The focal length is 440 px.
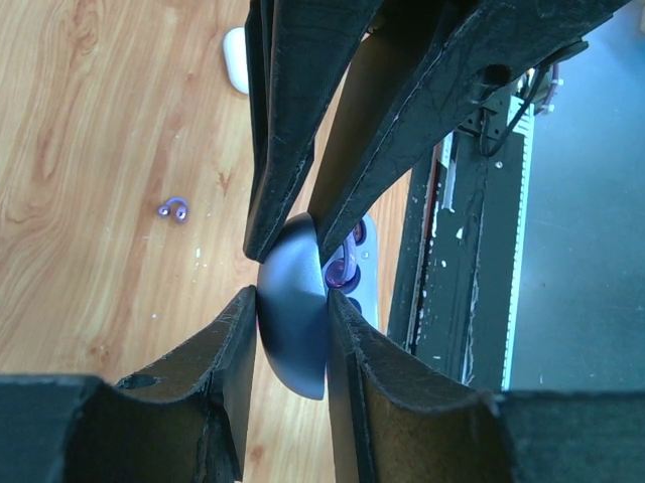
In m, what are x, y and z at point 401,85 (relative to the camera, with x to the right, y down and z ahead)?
(0.017, -0.034, 0.095)

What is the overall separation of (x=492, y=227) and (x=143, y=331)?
16.08 inches

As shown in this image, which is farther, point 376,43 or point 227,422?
point 376,43

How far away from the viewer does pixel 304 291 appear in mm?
129

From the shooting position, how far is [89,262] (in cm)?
37.4

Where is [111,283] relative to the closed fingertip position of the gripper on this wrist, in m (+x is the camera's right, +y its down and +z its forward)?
(-0.178, 0.019, 0.229)

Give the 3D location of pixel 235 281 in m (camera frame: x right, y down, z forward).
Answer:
(-0.085, 0.039, 0.420)

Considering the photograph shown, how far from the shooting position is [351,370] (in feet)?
0.27

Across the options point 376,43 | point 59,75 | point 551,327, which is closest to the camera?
point 376,43

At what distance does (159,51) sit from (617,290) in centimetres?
63.7

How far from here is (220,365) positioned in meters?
0.08

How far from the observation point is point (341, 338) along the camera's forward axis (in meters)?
0.10

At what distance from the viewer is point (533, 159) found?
0.58m

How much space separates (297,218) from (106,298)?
12.19 inches

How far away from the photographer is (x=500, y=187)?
550 mm

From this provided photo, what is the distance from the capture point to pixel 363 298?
15.5cm

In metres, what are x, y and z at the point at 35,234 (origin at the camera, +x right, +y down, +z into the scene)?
(-0.249, -0.006, 0.361)

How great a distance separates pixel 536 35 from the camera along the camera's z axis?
8.1 cm

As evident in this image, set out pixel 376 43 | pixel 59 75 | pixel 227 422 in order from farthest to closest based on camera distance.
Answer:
pixel 59 75
pixel 376 43
pixel 227 422

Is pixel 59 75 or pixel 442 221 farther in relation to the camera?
pixel 442 221

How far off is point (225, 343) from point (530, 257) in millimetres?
539

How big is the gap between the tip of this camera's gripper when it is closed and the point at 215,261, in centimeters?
28.2

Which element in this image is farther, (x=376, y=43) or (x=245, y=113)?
(x=245, y=113)

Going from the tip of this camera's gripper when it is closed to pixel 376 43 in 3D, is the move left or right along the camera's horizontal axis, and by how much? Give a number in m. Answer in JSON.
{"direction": "right", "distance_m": 0.025}

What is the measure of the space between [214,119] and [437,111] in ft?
1.23

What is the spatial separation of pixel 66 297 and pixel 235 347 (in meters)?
0.34

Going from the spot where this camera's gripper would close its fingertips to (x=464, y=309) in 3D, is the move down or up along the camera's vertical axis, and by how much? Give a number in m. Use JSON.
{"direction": "down", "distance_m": 0.059}
